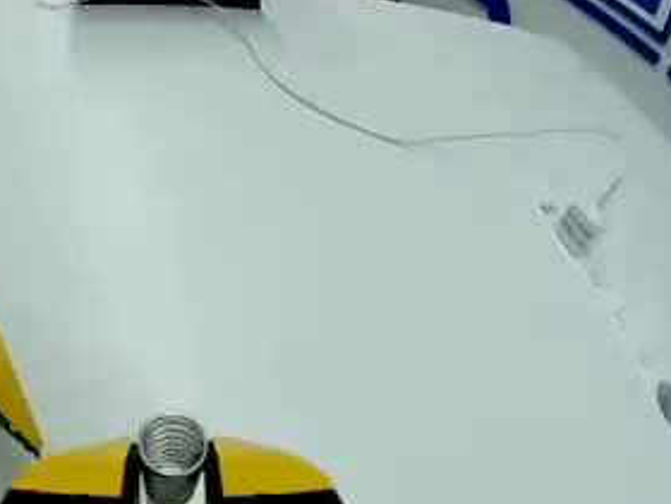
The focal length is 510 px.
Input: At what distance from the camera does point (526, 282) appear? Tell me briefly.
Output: I'd say 368 mm.
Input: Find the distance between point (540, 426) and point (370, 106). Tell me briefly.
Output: About 323 mm apart.
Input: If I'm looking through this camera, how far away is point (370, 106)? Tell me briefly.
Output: It's roughly 474 mm from the lens.
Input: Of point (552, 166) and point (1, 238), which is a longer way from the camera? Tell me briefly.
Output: point (552, 166)
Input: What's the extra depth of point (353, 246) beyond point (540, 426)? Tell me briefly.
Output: by 51 mm
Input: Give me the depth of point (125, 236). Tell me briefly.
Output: Estimated at 277 mm.
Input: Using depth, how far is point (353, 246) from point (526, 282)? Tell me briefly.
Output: I'd say 143 mm.
